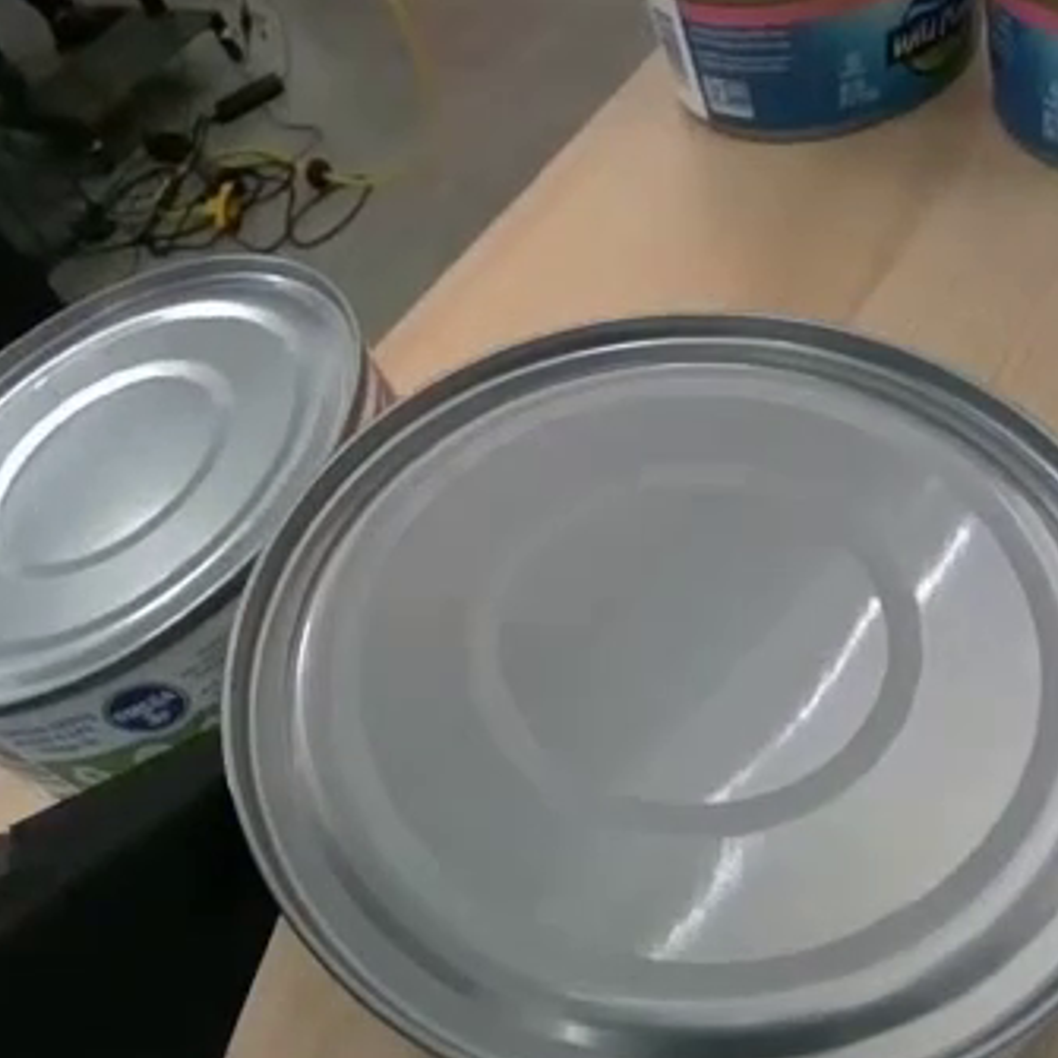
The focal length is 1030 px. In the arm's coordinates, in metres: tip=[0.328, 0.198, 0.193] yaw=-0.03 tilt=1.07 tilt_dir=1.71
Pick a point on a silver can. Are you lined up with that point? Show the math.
Silver can: at (712, 721)
Where the gripper would land if lowered straight down: (694, 749)
Gap right in the picture ~ 0.005 m
Gap up in the picture ~ -0.009 m, after correcting for the viewing angle (in raw pixels, the point is above the landing spot)
Picture right, in the arm's axes = (cos(yaw), sin(yaw)) = (cos(-0.03), sin(-0.03)) = (1.000, -0.030)
Picture up, in the arm's axes = (-sin(yaw), cos(yaw)) = (0.030, 1.000)
Move = gap right * picture right + gap up * picture up = 0.005 * (1.000, -0.030) + (-0.009) * (0.030, 1.000) = (0.005, -0.009) m
Target = tip + move = (0.328, 0.198) + (0.005, -0.009) = (0.333, 0.189) m
Length of the move = sqrt(0.005**2 + (-0.009)**2) = 0.010 m
Lined up (within 0.02 m)? 0.010 < 0.02, so yes
